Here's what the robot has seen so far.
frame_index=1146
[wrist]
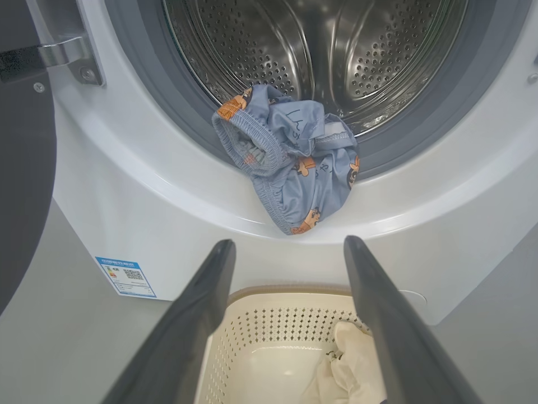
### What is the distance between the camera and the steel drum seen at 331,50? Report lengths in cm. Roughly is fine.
47

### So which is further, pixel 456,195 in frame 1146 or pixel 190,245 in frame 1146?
pixel 190,245 in frame 1146

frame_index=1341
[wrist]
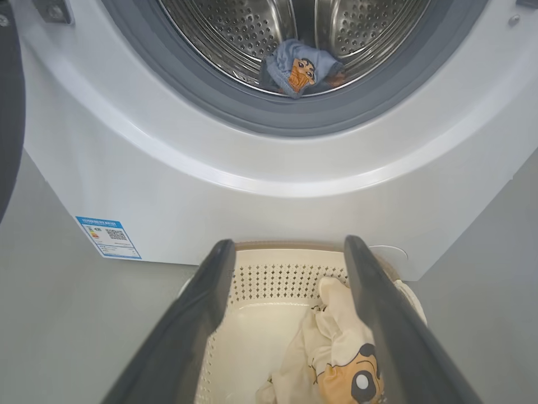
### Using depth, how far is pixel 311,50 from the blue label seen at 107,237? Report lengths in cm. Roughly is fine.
41

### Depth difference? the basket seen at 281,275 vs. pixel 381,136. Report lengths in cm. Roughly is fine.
14

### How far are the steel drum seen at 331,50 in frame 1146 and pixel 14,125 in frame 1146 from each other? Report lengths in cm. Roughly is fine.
45

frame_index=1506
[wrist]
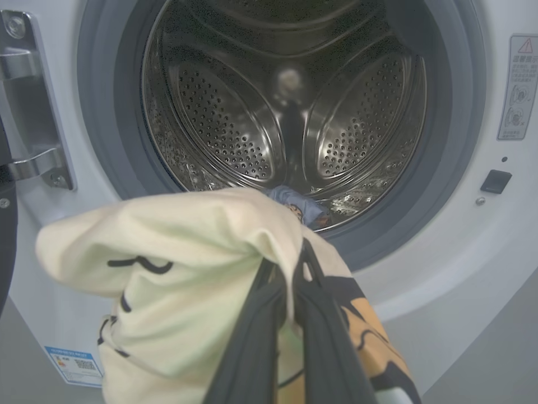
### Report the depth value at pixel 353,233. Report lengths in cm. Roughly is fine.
32

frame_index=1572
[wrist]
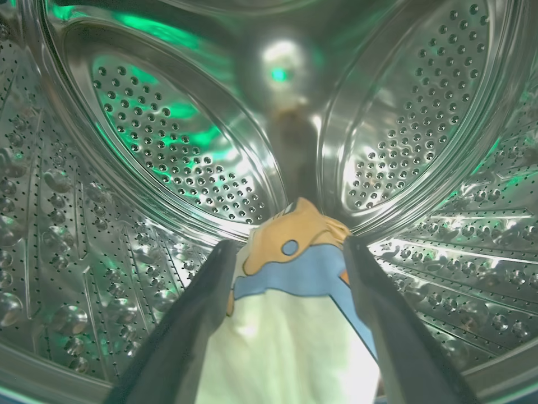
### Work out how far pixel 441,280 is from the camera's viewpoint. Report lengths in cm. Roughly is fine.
26

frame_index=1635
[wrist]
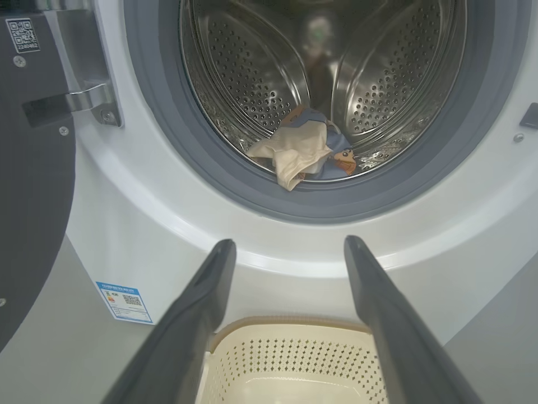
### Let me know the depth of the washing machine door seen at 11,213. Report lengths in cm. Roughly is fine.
22

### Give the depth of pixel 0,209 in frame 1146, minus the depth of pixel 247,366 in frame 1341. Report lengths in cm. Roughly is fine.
-20

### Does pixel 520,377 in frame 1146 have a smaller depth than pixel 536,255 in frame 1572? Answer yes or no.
no

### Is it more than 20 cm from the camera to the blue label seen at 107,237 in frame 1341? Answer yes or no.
yes

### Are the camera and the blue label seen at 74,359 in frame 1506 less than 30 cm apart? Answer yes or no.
no

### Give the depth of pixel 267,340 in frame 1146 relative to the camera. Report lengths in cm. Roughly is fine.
45

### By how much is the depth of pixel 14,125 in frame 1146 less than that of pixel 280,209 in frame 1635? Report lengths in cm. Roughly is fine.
12

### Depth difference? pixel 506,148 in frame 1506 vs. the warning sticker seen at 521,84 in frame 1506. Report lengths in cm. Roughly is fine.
3

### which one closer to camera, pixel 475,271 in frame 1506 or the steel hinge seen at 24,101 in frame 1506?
steel hinge seen at 24,101 in frame 1506

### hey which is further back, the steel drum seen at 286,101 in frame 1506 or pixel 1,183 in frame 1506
steel drum seen at 286,101 in frame 1506

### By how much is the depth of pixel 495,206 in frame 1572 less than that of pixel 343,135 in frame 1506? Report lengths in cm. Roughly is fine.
28

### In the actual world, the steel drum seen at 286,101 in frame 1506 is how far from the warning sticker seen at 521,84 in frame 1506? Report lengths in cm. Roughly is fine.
35

